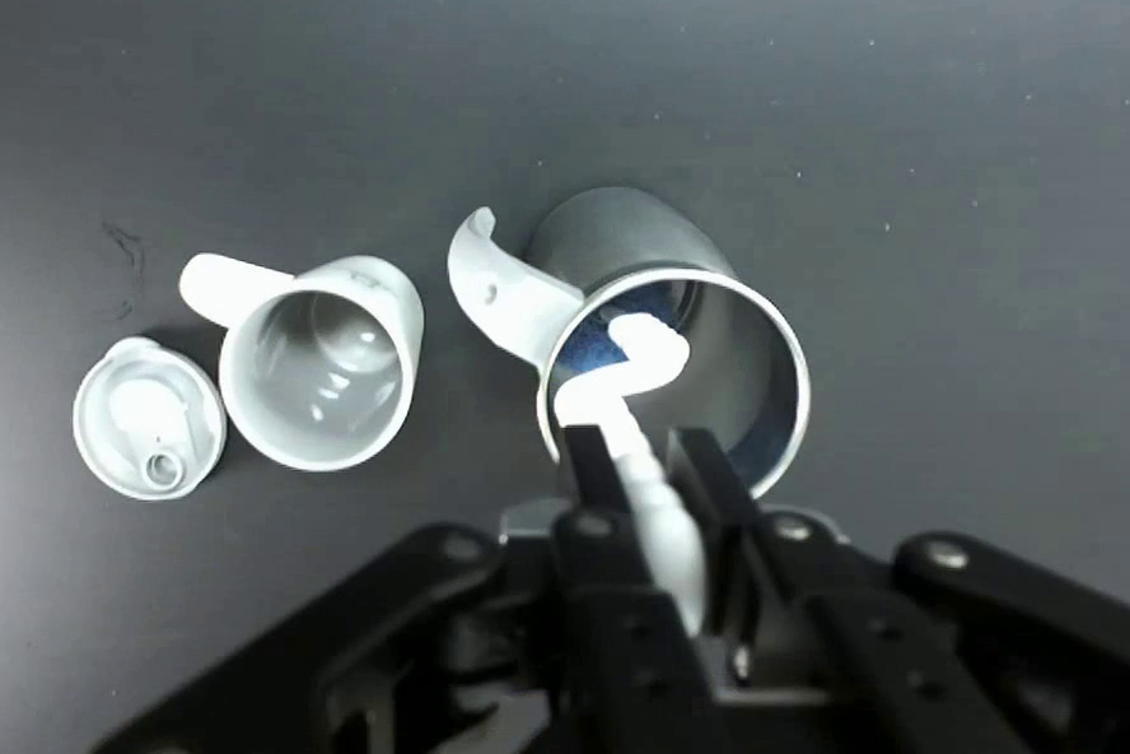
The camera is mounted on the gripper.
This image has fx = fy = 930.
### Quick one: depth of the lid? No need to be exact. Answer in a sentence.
The z-distance from the camera to the lid is 541 millimetres.

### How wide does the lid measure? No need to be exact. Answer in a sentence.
From the image, the width of the lid is estimated at 89 millimetres.

